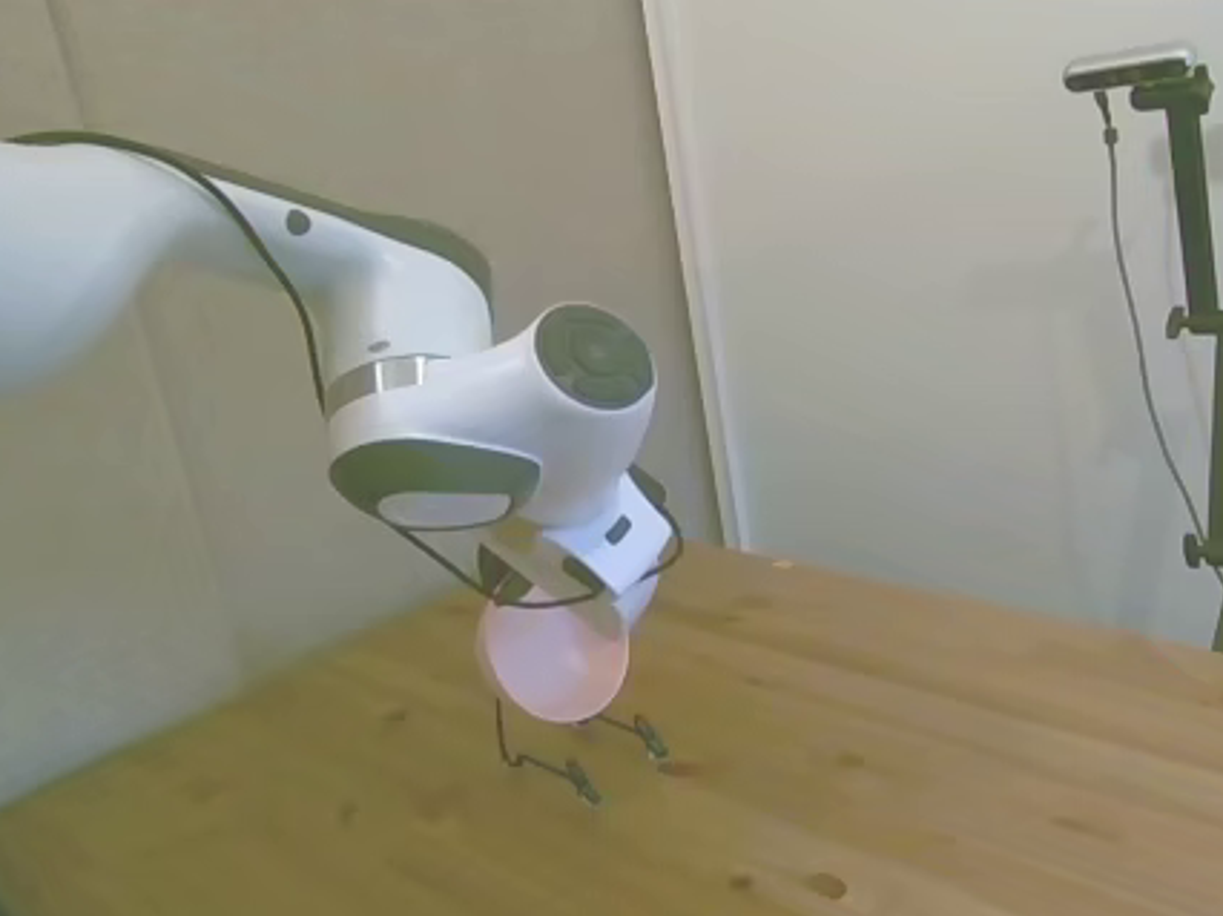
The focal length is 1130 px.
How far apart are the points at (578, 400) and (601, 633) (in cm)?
24.3
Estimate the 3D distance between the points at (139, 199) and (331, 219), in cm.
12.2
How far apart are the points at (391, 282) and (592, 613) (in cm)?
26.6
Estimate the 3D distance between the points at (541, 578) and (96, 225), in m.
0.38
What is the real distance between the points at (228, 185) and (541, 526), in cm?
25.7
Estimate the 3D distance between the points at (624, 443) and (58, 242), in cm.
28.4
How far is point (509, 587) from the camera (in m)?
0.82
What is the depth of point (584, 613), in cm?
77.2
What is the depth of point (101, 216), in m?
0.47
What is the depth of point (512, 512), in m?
0.64
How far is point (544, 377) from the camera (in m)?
0.59
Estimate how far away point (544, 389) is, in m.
0.59
